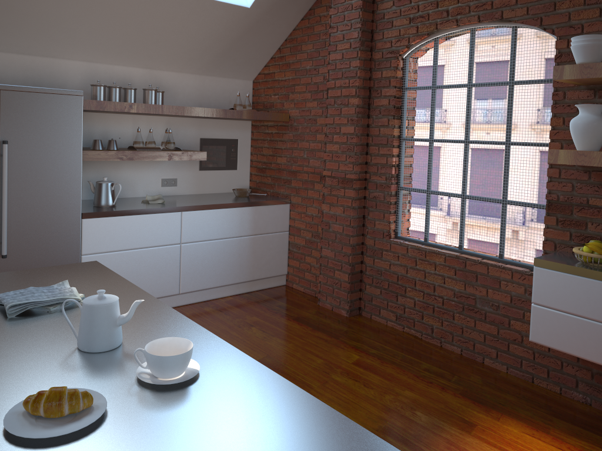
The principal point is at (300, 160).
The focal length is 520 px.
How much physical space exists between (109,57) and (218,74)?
3.72 ft

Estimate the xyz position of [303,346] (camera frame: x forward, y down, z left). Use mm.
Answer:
(3682, 1327, -19)

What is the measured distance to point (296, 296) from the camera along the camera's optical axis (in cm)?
482

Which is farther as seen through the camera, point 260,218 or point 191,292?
point 260,218

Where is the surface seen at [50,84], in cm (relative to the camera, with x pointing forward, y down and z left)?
(431, -63, 208)

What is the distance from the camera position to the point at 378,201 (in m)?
4.25

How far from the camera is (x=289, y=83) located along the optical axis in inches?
202

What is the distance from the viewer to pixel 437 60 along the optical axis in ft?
12.8

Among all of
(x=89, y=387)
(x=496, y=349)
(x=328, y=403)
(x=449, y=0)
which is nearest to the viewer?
(x=89, y=387)

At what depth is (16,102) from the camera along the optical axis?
11.5 feet

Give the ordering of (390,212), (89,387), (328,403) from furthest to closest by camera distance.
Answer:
(390,212) → (328,403) → (89,387)

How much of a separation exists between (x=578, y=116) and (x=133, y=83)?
365 cm

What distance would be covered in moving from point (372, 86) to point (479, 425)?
2.56 metres

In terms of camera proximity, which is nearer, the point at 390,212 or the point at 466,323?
the point at 466,323

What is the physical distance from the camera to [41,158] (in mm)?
3634

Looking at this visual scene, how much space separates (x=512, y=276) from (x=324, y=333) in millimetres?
1447

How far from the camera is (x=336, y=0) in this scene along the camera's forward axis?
4.41 metres

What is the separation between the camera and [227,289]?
473 centimetres

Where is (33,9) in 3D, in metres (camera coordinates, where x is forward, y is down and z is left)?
(3.81, -1.12, 1.97)

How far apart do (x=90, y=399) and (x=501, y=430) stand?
7.81 ft

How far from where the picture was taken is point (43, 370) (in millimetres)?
1277

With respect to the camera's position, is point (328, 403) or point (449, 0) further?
point (449, 0)

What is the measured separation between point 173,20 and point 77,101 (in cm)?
113
